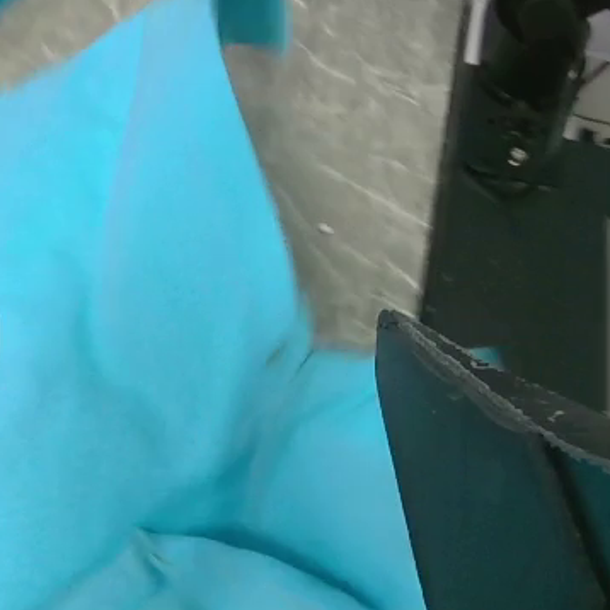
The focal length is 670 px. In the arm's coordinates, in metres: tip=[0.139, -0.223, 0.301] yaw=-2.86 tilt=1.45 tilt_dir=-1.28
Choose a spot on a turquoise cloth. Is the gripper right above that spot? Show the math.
Turquoise cloth: at (183, 483)
Where the gripper would land: (242, 538)
Error right in the picture ≈ -0.032 m
Error up in the picture ≈ 0.024 m
Picture right, in the arm's axes = (cos(yaw), sin(yaw)) = (cos(-2.86), sin(-2.86)) = (-0.961, -0.278)
Picture up, in the arm's axes = (-sin(yaw), cos(yaw)) = (0.278, -0.961)
Move = error right * picture right + error up * picture up = -0.032 * (-0.961, -0.278) + 0.024 * (0.278, -0.961) = (0.037, -0.014) m
Target = tip + move = (0.139, -0.223) + (0.037, -0.014) = (0.176, -0.237) m
Length of the move = sqrt(0.037^2 + (-0.014)^2) = 0.040 m
Lined up (within 0.02 m)? 0.040 >= 0.02, so no
